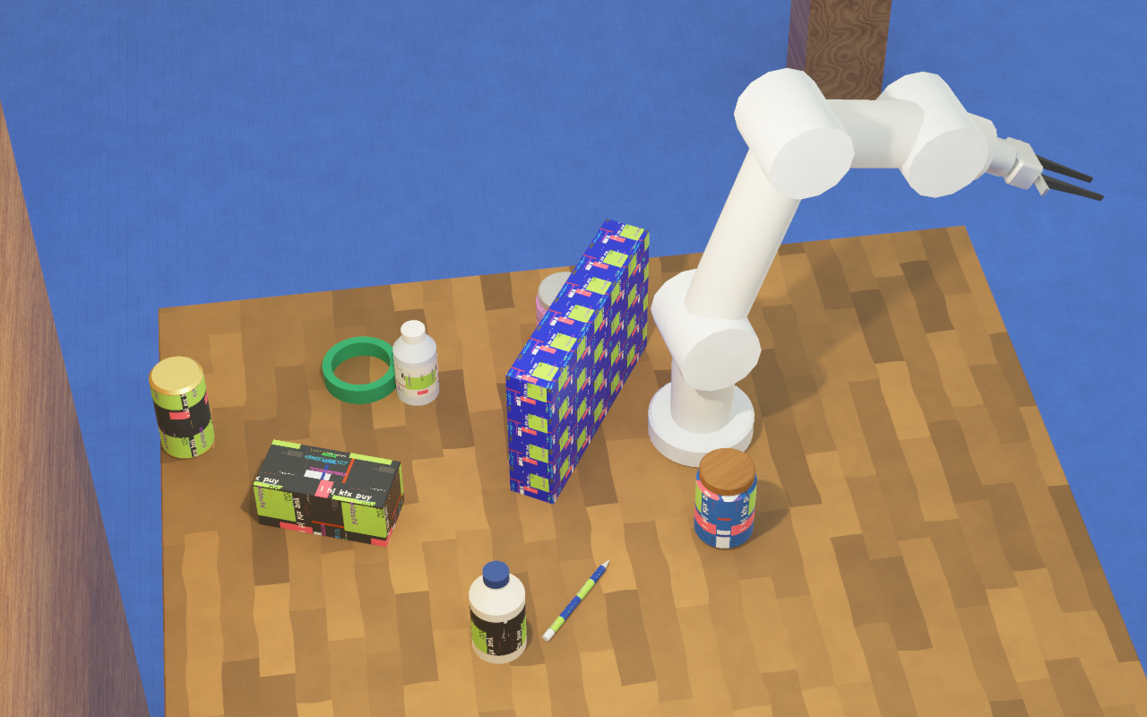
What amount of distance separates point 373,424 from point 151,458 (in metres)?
1.333

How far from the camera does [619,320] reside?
273.2cm

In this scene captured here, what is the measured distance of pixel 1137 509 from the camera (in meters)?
3.913

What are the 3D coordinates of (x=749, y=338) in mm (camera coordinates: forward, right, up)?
(2605, 208, 24)

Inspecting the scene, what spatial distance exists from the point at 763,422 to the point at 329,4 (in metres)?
2.497

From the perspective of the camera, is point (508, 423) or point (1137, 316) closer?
point (508, 423)

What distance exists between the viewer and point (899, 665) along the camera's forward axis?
2520mm

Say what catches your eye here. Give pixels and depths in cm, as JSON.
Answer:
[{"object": "can", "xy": [181, 407], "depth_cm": 268.1}]

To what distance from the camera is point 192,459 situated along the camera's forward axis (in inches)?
108.28

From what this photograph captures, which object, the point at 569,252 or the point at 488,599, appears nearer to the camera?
the point at 488,599

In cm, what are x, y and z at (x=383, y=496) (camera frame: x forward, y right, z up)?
(260.7, -22.5, -16.3)

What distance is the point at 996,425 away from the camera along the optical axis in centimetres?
278.1

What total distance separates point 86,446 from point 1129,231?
2084 mm

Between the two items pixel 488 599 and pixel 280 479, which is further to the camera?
pixel 280 479

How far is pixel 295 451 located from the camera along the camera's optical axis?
2659mm

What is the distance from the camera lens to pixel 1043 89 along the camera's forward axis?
187.07 inches

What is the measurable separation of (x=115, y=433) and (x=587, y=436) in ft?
5.156

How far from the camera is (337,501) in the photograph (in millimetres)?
2607
